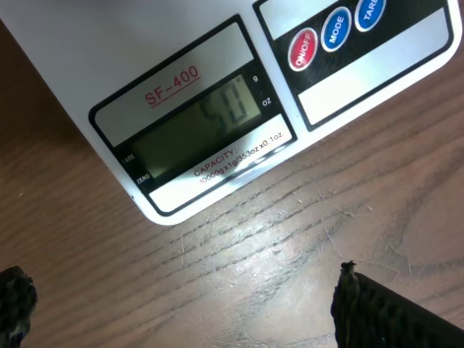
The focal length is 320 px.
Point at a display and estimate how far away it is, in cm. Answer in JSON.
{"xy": [209, 122], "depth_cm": 13.0}
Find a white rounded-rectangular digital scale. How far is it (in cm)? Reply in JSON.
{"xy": [202, 87], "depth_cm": 12.4}
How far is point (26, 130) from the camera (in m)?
0.145
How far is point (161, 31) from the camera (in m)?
0.116
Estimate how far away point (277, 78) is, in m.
0.127
